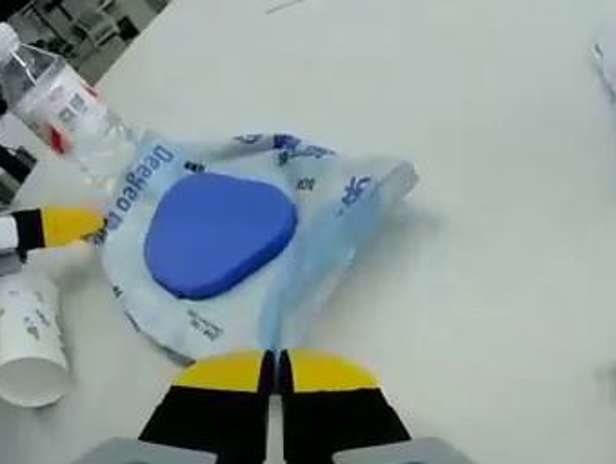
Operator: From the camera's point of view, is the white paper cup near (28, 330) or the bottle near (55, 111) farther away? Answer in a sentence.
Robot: Comparing the bottle near (55, 111) with the white paper cup near (28, 330), the object at greater depth is the bottle.
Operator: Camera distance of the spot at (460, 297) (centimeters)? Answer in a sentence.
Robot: In this image, the depth of the spot at (460, 297) is roughly 13.2 centimeters.
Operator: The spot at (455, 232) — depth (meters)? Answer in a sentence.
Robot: From the viewpoint of this photo, the spot at (455, 232) is 0.147 meters away.
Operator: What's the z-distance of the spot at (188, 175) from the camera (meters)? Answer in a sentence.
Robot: The estimated depth of the spot at (188, 175) from the camera is 0.234 meters.
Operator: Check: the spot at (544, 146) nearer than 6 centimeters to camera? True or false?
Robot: false
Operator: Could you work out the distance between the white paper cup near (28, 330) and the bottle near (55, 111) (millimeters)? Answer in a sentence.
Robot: The white paper cup near (28, 330) and the bottle near (55, 111) are 153 millimeters apart.
